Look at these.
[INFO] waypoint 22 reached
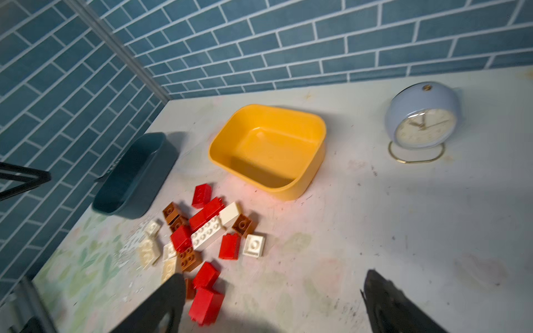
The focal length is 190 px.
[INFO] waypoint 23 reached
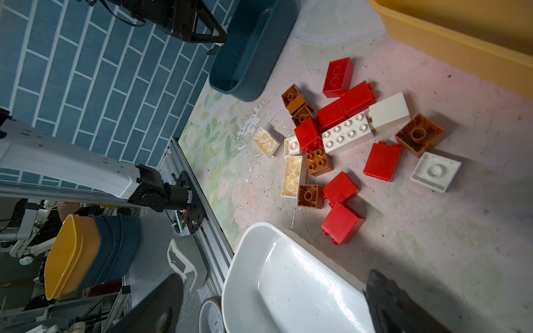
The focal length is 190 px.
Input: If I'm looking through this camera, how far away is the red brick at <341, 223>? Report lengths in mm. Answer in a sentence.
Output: It's roughly 229 mm from the lens.
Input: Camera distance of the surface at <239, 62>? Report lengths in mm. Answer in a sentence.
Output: The depth is 491 mm.
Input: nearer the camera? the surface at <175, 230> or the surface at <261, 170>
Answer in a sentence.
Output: The surface at <261, 170> is nearer the lens.
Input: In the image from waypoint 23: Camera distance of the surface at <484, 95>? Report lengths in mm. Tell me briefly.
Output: 195 mm from the camera.
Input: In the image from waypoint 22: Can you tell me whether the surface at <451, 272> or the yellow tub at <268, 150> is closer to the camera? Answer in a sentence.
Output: The surface at <451, 272> is in front.
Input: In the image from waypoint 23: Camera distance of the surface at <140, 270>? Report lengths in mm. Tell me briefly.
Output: Estimated at 659 mm.
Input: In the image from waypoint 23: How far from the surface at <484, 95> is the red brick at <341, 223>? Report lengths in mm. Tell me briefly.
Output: roughly 193 mm
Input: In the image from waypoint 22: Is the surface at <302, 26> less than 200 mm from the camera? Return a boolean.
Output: false
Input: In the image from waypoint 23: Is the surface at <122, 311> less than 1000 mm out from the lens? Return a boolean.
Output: true
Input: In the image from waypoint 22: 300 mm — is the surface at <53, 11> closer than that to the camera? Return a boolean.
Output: false
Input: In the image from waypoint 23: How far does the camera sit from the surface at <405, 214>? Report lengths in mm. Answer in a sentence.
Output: The depth is 216 mm.
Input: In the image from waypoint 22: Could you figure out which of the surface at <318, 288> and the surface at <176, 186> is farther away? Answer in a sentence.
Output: The surface at <176, 186> sits farther back.
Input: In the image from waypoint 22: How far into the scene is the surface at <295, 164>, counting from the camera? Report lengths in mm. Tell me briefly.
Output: About 397 mm from the camera.
